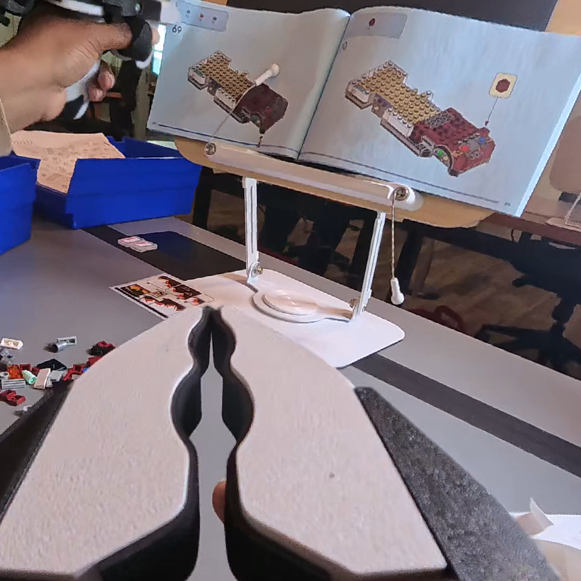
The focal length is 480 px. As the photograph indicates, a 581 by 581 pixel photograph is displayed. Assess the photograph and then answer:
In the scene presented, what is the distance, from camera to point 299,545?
0.064m

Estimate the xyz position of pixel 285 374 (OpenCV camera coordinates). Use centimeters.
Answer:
(-0.2, 1.8, 9.9)

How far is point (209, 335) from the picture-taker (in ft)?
0.385

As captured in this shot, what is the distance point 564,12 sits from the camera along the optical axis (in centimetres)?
41.0

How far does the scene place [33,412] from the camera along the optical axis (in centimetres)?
8.1

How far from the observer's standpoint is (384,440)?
0.279 feet

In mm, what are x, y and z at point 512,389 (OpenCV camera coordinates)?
(205, 101, 494)

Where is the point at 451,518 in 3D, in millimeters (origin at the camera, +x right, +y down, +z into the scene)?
(23, 34, 71)

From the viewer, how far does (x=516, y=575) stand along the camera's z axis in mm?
65

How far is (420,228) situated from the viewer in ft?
6.125

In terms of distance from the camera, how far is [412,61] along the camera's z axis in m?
0.425

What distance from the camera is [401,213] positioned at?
44.8 centimetres
